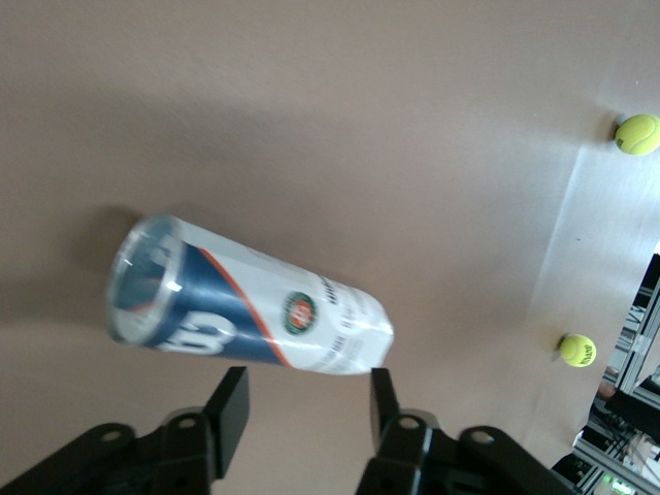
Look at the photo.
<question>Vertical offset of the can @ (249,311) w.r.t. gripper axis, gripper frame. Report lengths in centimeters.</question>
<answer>2.1 centimeters up</answer>
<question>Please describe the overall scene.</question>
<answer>A cylindrical container with a clear end and a printed label lies on its side on a plain, pale surface, with two tennis balls resting farther away. Two dark gripper fingers extend into view from the bottom edge. Metal framing and assorted equipment are visible beyond the edge of the surface at the lower right.</answer>
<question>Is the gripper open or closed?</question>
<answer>The gripper is open.</answer>
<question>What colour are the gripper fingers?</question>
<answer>They are black.</answer>
